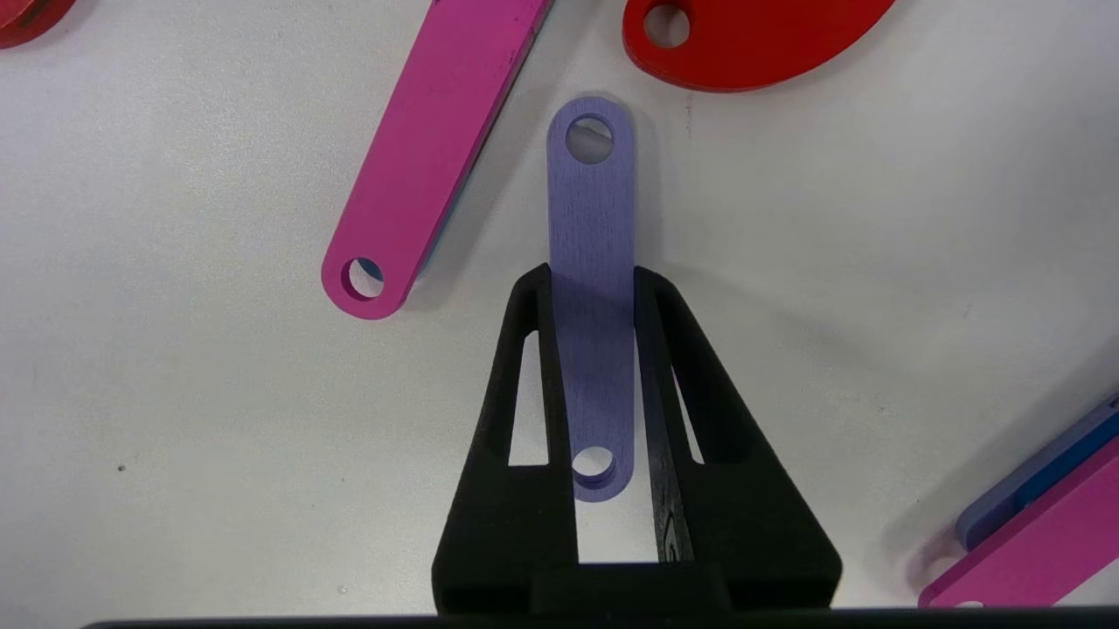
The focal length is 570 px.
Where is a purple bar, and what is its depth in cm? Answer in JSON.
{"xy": [592, 262], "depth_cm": 11.5}
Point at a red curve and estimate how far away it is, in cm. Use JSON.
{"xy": [751, 43], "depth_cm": 10.9}
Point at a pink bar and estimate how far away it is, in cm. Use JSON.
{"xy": [437, 148], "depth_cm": 11.6}
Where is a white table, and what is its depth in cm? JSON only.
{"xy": [176, 437], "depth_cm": 15.1}
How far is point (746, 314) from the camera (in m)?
0.129
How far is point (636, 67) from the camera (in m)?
0.119
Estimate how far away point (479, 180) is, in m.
0.127
